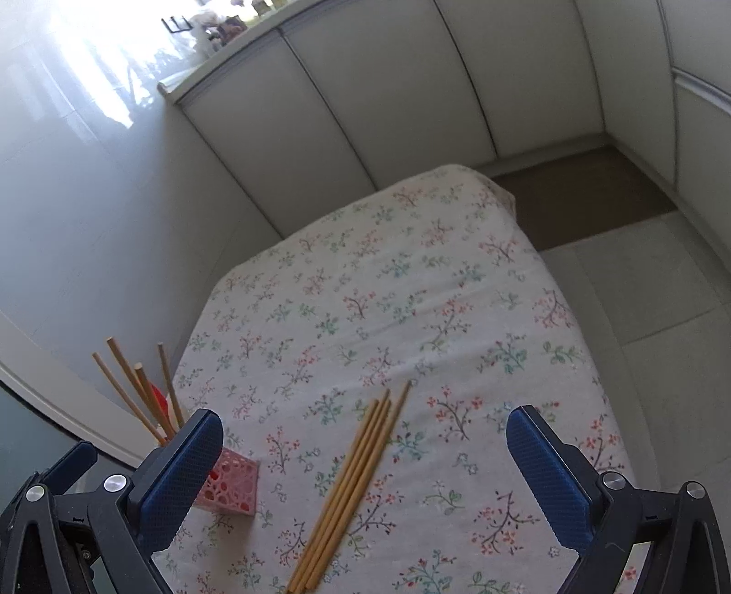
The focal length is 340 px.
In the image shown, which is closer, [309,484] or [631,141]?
[309,484]

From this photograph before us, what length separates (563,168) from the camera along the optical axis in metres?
0.865

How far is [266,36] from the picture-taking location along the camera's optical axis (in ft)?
2.125

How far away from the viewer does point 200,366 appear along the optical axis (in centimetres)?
52.6

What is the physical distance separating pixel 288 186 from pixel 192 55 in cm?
66.8

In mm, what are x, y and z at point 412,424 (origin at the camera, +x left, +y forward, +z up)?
(-41, 302, -107)

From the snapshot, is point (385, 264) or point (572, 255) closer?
point (385, 264)

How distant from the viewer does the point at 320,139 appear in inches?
34.91

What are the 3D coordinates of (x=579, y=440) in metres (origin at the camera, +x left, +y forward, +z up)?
(-0.167, 0.217, -0.105)

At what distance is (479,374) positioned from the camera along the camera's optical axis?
300 millimetres

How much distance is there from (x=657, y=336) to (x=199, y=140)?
1263 mm

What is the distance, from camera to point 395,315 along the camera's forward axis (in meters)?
0.402

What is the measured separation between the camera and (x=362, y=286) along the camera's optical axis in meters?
0.463

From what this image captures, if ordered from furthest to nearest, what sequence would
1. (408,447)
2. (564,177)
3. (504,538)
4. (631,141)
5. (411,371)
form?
(564,177) → (631,141) → (411,371) → (408,447) → (504,538)

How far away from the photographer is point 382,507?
262 mm

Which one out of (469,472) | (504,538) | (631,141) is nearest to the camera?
(504,538)

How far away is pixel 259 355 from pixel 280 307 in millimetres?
87

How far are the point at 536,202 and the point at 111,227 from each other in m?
1.057

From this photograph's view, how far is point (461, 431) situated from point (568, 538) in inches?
9.28

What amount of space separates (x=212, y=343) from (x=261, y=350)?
13.6 cm

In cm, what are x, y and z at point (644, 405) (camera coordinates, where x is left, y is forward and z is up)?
(-47.5, 42.2, -16.7)

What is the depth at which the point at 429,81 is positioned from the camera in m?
0.745

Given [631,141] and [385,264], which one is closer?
[385,264]
